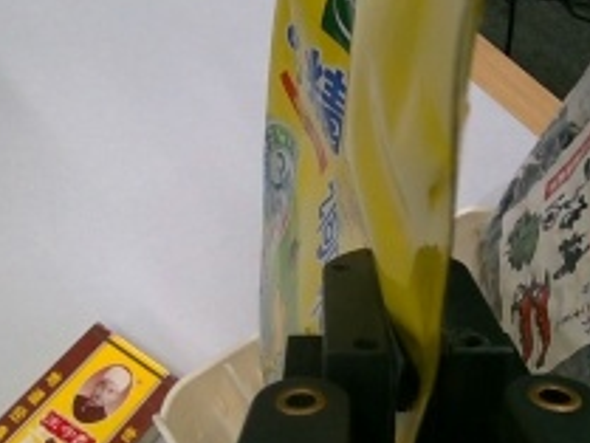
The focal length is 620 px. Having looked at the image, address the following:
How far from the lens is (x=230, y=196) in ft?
1.334

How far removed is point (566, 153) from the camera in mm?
261

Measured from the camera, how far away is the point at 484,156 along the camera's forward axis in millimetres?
450

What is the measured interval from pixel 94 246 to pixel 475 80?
33.1cm

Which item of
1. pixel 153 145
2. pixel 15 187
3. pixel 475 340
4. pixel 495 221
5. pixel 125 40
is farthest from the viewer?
pixel 125 40

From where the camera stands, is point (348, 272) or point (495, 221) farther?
point (495, 221)

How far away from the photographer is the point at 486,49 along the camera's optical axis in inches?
21.24

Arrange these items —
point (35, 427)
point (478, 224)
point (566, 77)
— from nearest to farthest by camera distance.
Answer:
1. point (35, 427)
2. point (478, 224)
3. point (566, 77)

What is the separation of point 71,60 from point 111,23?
49 mm

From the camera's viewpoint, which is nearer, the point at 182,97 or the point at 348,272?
the point at 348,272

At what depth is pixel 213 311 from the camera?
357 millimetres

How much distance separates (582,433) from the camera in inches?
2.41

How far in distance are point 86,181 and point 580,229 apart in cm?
29.8

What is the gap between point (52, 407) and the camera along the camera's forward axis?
0.294 metres

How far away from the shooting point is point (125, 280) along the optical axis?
36.3 cm

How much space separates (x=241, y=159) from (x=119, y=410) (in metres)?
0.192

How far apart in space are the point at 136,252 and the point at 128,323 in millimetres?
47

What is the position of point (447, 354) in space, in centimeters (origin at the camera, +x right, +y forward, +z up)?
(1.9, 7.5, -1.7)

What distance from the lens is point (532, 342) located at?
23.9 cm

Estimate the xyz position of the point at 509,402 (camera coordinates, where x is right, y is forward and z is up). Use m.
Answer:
(0.025, 0.068, -0.021)

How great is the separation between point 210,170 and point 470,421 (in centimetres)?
35.6

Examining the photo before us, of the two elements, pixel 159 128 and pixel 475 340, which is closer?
pixel 475 340

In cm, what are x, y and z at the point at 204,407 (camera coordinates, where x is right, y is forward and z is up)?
(-4.2, 29.1, -8.9)
